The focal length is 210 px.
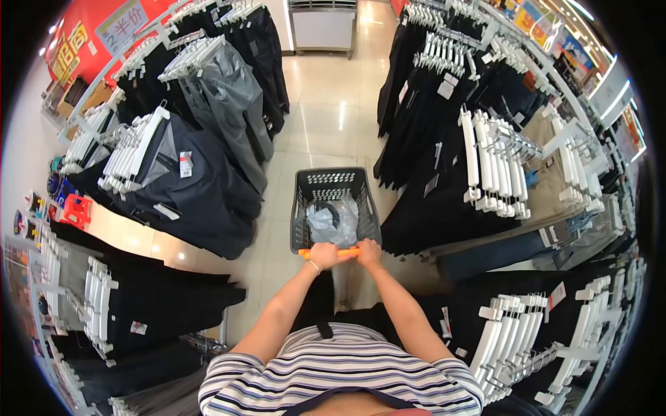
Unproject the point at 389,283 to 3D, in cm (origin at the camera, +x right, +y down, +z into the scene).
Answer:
(15.3, 18.6, 49.2)

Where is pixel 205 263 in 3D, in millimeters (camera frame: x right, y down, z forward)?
(-988, 447, 1477)

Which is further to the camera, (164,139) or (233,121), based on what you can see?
(233,121)

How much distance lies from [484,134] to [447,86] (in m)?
0.328

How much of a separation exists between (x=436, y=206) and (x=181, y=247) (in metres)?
2.018

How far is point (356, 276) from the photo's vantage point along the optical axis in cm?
147.8

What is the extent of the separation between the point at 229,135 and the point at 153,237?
58.26 inches

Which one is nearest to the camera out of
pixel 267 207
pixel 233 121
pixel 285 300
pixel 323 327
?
pixel 285 300

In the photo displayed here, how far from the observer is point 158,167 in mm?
531

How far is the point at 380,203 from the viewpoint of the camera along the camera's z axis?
1.595 meters

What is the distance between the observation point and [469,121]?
1.450 ft

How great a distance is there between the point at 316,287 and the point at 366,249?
451 millimetres

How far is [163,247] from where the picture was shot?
1.547m

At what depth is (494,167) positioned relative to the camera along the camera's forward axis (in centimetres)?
41.2

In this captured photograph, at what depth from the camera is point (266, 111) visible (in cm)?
161.4

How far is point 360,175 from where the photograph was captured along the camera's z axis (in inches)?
45.46

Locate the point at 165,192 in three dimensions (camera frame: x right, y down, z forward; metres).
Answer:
(-0.530, -0.052, 0.551)

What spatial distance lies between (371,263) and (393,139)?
86.7cm

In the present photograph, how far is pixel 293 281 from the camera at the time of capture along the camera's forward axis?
493 millimetres

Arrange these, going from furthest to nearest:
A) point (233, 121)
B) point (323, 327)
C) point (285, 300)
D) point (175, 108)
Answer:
point (233, 121) > point (175, 108) > point (323, 327) > point (285, 300)

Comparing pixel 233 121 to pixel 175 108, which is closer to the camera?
pixel 175 108

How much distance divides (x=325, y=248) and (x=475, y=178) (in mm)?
453
